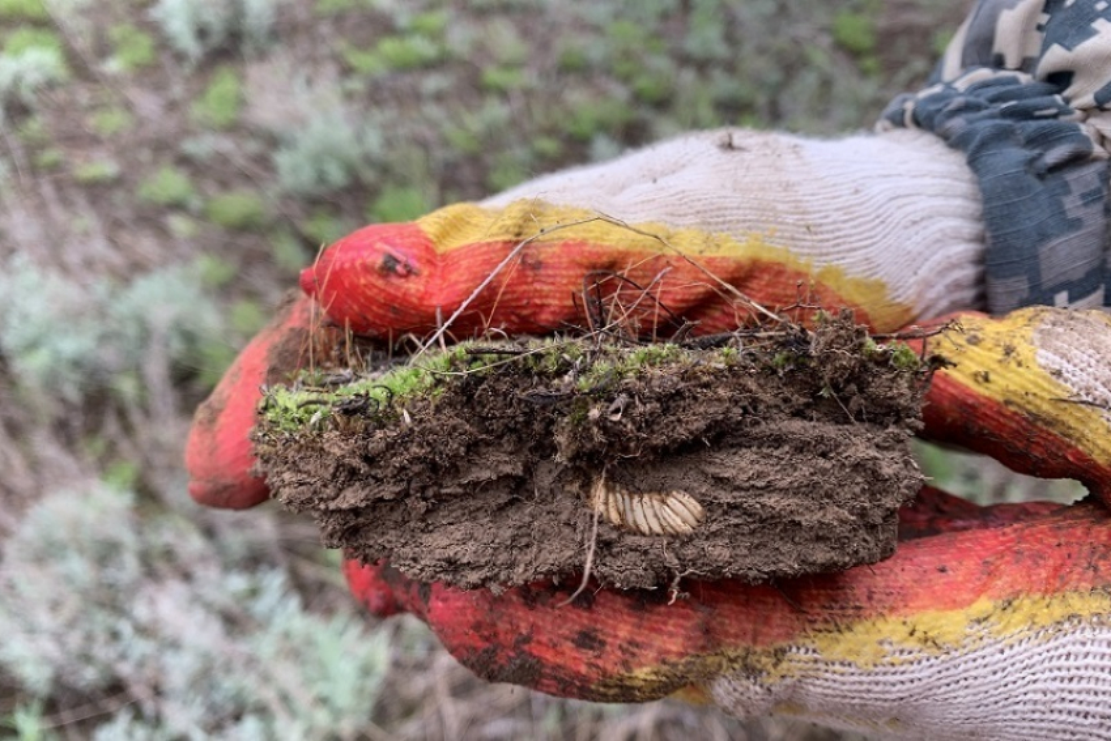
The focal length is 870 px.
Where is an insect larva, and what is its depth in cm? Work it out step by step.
Location: (646, 509)
Endpoints: (591, 498), (702, 519)
Size in the image = sqrt((702 - 591)**2 + (519 - 498)**2) = 113 px
True size ~ 2.3 cm
Depth = focal length * true size / size in the image = 870 * 2.3 / 113 = 17.7 cm
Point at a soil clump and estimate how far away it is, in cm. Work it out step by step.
Location: (611, 455)
Endpoints: (260, 465), (909, 444)
Size in the image = sqrt((909 - 260)**2 + (465 - 444)**2) = 649 px
True size ~ 13.3 cm
Depth = focal length * true size / size in the image = 870 * 13.3 / 649 = 17.8 cm
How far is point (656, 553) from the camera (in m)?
0.177
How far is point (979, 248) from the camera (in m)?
0.226
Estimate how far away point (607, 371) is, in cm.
17.5
